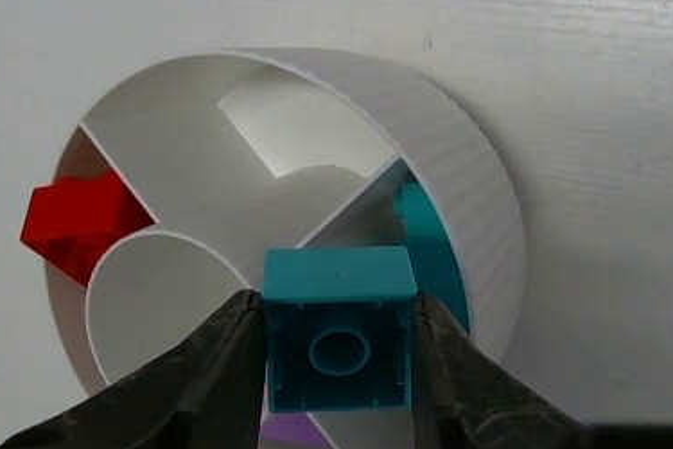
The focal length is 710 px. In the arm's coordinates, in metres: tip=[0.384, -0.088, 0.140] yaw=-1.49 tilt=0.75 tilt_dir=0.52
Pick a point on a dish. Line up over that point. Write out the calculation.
Dish: pixel (472, 180)
Going straight down, the gripper lands at: (340, 310)
Gap right in the picture ≈ 0.012 m
Gap up in the picture ≈ 0.019 m
Picture right, in the arm's axes = (cos(yaw), sin(yaw)) = (cos(-1.49), sin(-1.49)) = (0.081, -0.997)
Picture up, in the arm's axes = (-sin(yaw), cos(yaw)) = (0.997, 0.081)
Move = gap right · picture right + gap up · picture up = 0.012 · (0.081, -0.997) + 0.019 · (0.997, 0.081) = (0.020, -0.010) m
Target = tip + move = (0.384, -0.088) + (0.020, -0.010) = (0.404, -0.098) m
Length of the move = √(0.020² + (-0.010)²) = 0.022 m
Lined up before moving (within 0.02 m)? 0.022 ≥ 0.02, so no
